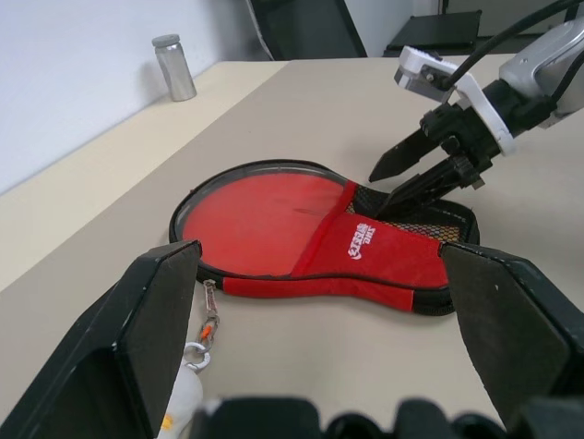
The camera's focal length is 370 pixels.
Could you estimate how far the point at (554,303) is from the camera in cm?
6.5 centimetres

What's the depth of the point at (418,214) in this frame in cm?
32.5 centimetres

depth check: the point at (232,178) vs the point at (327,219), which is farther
the point at (232,178)

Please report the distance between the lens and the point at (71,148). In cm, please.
59.0 centimetres

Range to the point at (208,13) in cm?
80.3 centimetres

